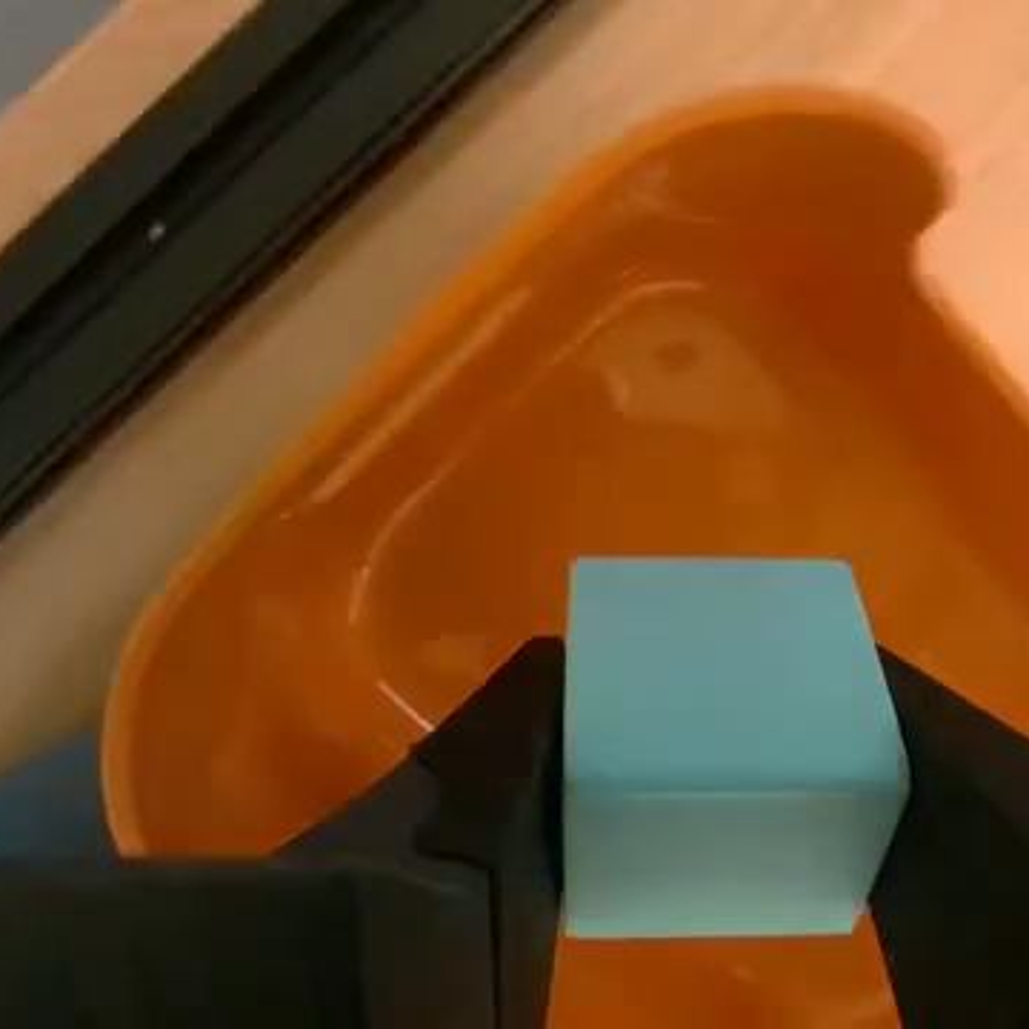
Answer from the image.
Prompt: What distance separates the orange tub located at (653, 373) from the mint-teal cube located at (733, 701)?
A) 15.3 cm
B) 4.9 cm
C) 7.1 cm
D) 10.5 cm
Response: C) 7.1 cm

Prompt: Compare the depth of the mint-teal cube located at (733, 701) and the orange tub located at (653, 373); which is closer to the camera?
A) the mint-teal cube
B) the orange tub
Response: A) the mint-teal cube

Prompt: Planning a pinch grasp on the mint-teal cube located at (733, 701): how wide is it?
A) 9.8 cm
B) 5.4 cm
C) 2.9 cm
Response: C) 2.9 cm

